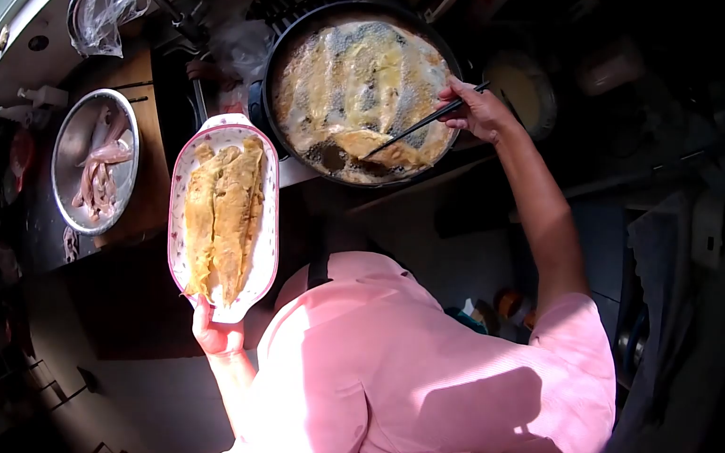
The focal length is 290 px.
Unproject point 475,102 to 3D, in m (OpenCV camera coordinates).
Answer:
(0.175, -0.180, 0.381)

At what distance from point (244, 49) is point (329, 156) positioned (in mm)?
362

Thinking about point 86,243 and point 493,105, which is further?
point 86,243

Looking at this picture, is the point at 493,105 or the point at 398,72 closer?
the point at 493,105

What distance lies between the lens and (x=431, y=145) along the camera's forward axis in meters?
0.54

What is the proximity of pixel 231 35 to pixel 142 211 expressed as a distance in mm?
507

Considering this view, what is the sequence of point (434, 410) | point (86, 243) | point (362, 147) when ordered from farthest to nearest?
1. point (86, 243)
2. point (362, 147)
3. point (434, 410)

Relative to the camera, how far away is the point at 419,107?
0.53 meters

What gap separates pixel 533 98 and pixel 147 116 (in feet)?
3.27

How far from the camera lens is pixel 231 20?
533mm

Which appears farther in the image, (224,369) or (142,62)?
(142,62)

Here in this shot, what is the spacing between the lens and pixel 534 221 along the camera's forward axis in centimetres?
36.7

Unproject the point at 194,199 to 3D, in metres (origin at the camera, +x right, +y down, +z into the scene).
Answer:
(-0.244, -0.037, 0.371)

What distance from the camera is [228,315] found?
36.2cm

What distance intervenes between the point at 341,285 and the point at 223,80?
62.9 cm

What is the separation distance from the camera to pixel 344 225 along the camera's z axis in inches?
45.15

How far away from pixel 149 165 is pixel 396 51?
646 mm

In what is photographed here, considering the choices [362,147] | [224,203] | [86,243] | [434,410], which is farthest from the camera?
[86,243]

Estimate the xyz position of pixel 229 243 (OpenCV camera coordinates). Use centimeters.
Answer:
(-18.5, 2.5, 37.6)

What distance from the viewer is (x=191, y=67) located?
563mm

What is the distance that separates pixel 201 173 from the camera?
379mm

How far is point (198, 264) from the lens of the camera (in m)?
0.37

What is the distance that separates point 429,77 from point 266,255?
1.488 feet
